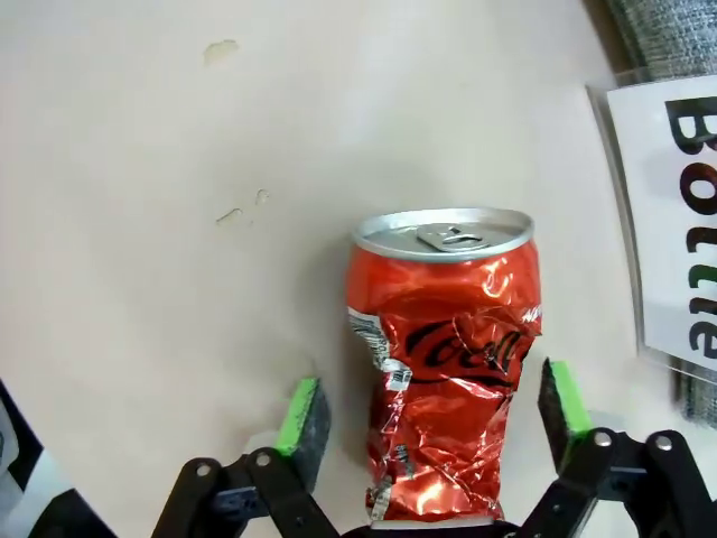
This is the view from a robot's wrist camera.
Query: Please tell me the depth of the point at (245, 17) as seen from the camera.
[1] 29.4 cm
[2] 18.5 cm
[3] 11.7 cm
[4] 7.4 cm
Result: [3] 11.7 cm
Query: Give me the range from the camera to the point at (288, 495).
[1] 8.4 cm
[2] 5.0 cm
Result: [1] 8.4 cm
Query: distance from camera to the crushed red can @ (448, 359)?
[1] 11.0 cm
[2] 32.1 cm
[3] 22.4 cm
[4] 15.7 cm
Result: [1] 11.0 cm
